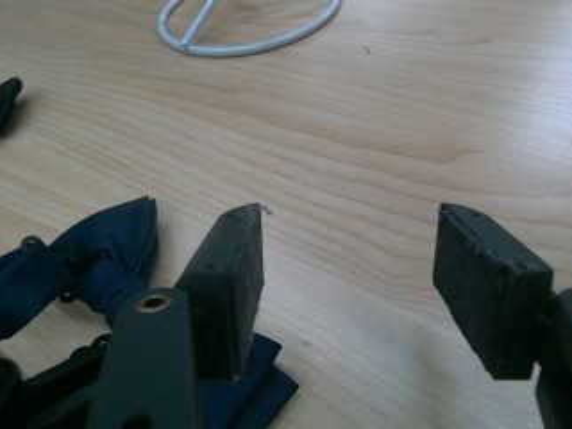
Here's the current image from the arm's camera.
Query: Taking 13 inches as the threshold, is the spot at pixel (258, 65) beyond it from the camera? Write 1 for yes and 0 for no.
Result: 0
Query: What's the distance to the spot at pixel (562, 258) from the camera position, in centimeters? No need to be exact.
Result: 13 centimeters.
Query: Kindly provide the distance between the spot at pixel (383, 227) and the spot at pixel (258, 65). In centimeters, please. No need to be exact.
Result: 14 centimeters.
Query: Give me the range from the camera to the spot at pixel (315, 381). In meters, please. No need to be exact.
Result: 0.12 meters.
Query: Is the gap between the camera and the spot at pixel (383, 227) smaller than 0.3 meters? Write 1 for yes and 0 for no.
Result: 1
